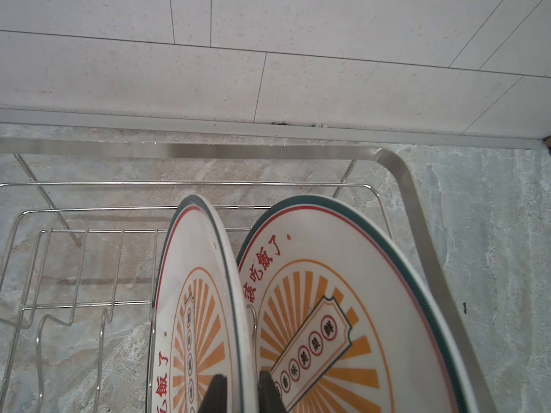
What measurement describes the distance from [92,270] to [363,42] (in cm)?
35.0

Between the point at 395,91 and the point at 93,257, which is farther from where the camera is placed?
the point at 395,91

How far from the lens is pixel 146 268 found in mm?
238

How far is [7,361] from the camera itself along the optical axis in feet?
0.581

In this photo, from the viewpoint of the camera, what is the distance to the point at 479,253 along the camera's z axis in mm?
338

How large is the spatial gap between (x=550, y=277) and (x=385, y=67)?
286 millimetres

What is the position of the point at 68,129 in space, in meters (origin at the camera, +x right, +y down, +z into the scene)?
(-0.240, -0.083, 0.288)

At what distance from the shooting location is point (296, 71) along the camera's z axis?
0.332 m

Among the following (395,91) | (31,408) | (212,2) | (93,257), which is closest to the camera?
(31,408)

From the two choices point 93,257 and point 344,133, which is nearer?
point 93,257

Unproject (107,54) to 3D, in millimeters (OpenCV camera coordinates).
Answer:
(-181, -151, 280)

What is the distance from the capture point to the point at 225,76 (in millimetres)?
323

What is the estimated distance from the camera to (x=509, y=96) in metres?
0.410

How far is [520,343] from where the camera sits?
0.974ft

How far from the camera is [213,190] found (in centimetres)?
29.6

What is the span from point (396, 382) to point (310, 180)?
0.816ft

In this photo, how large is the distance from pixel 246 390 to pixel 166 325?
0.140 metres

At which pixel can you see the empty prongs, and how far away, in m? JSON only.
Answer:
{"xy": [100, 351], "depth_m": 0.197}
